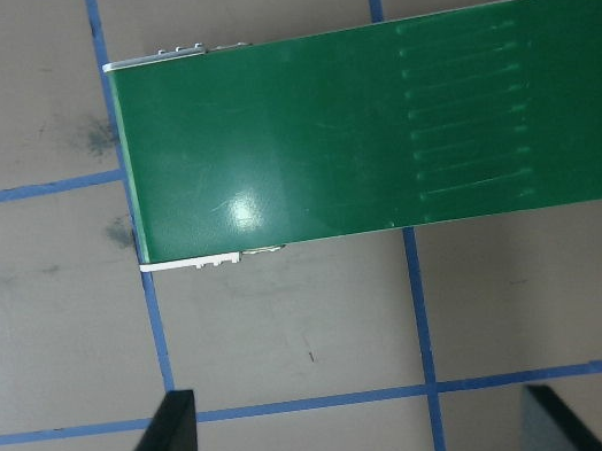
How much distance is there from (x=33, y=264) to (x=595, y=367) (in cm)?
52.0

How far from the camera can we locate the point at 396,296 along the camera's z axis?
0.47 metres

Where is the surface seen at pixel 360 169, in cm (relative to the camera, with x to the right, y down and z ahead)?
(4.4, -4.2, 39.3)

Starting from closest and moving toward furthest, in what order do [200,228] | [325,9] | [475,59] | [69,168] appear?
[475,59], [200,228], [325,9], [69,168]

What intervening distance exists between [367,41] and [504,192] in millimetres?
149

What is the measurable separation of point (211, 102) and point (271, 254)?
0.15 m

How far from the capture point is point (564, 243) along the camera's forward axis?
0.45 m

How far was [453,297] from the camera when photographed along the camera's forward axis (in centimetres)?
46.9

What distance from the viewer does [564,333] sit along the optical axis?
0.46 meters

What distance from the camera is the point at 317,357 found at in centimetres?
49.1

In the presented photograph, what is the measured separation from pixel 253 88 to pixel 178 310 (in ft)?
0.73

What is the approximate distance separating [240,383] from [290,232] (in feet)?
0.59

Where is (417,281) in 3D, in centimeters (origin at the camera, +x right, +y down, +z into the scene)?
(10.3, 5.0, 47.0)

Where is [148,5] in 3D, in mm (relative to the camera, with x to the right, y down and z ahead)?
(-133, -192, 459)

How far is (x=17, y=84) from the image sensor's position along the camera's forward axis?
48.2 centimetres

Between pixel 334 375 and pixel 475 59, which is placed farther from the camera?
pixel 334 375

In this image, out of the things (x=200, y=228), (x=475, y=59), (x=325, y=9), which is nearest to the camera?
(x=475, y=59)

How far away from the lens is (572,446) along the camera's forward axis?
0.12m

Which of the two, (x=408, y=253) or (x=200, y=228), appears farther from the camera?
(x=408, y=253)

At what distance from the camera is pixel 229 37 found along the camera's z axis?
1.494ft

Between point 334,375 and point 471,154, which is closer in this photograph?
point 471,154

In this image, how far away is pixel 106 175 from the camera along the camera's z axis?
486 millimetres

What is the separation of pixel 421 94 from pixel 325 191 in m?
0.10
